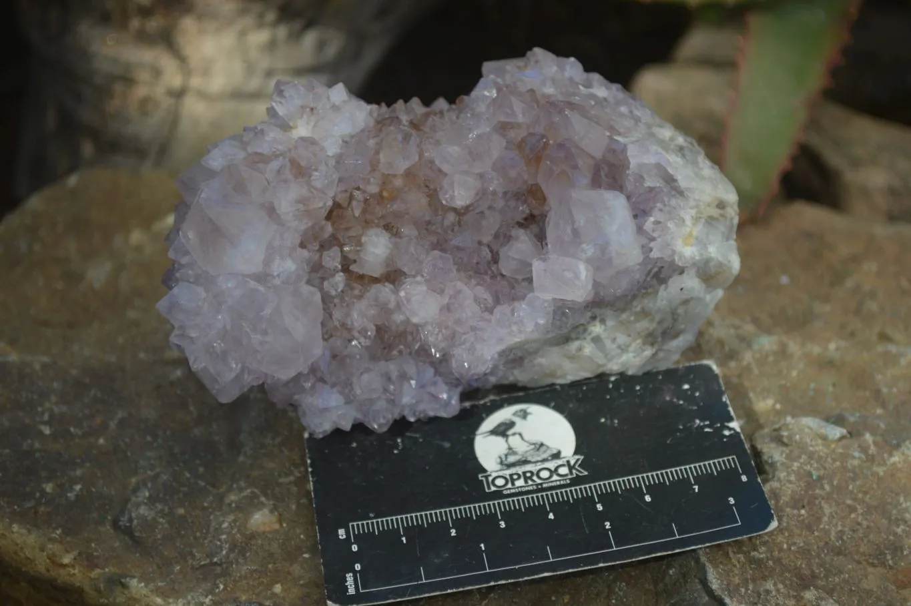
Input: How long is the black ruler card near (533,486), measured along its longest visible side (cm)? Roughly is fine. Return JSON.
Output: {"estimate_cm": 9}
Input: The crystal specimen near (446,245): how long (cm)? Roughly is fine. Return JSON.
Output: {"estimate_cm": 12}
Input: Checking: how far is the black ruler card near (533,486) from my camera right now (cm)? Roughly is fine. Return JSON.
Output: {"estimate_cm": 29}
